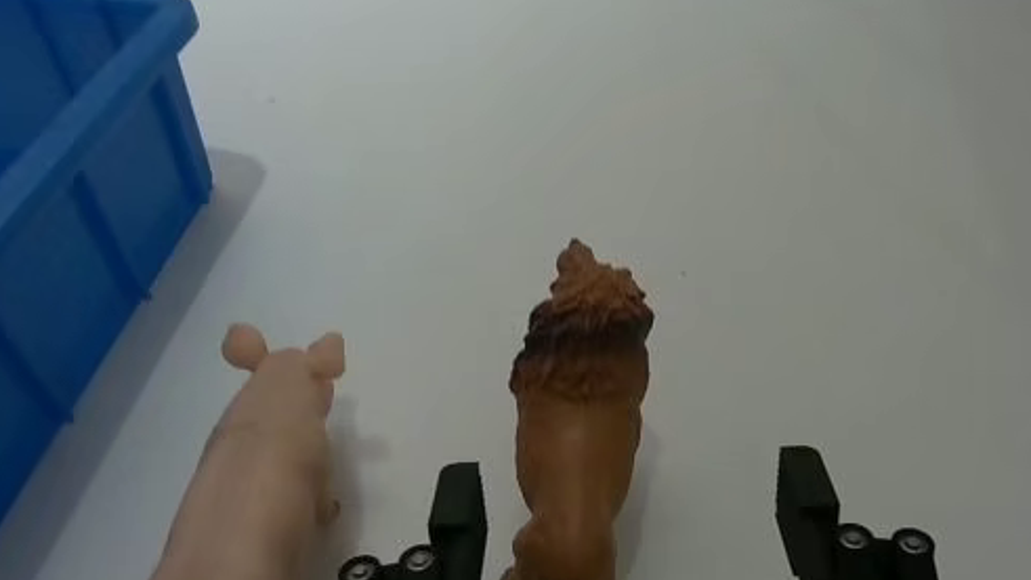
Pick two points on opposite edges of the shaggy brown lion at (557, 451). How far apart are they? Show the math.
True size ≈ 2.7 cm
Edge pixels: (515, 446), (636, 462)
Apparent size = √((636 - 515)² + (462 - 446)²) = 122 px
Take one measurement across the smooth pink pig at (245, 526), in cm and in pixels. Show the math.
True size ≈ 3.1 cm
Edge pixels: (177, 513), (319, 542)
Apparent size = √((319 - 177)² + (542 - 513)²) = 145 px
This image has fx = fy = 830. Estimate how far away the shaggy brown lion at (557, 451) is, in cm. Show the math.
Depth = focal length × true size / apparent size = 830 × 2.7 / 122 = 18.4 cm
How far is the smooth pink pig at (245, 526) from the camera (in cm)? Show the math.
Depth = focal length × true size / apparent size = 830 × 3.1 / 145 = 17.7 cm
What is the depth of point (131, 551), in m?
0.215
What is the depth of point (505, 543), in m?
0.229
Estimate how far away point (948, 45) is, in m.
0.439
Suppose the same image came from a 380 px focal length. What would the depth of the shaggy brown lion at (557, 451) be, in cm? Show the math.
Depth = focal length × true size / apparent size = 380 × 2.7 / 122 = 8.4 cm
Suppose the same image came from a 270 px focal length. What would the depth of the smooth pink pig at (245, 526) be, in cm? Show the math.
Depth = focal length × true size / apparent size = 270 × 3.1 / 145 = 5.8 cm
